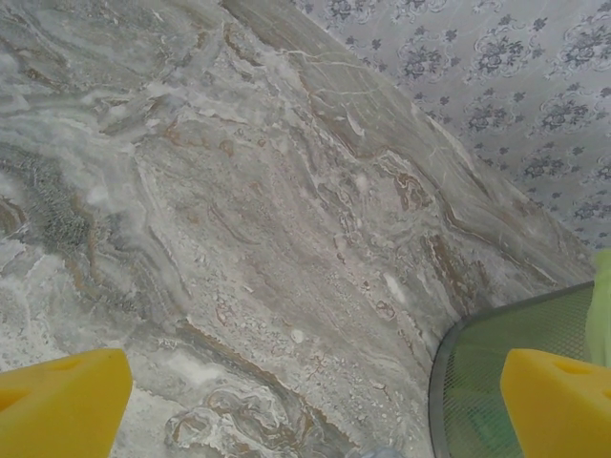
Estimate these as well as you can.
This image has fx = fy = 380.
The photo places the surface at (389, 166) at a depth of 16.3 in.
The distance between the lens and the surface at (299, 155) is 14.1 in.
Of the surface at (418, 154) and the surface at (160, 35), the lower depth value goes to the surface at (160, 35).
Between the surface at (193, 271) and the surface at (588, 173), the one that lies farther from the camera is the surface at (588, 173).
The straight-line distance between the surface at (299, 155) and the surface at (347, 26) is 8.2 in.
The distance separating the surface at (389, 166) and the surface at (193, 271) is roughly 9.7 in.
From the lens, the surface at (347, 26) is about 17.8 in away.
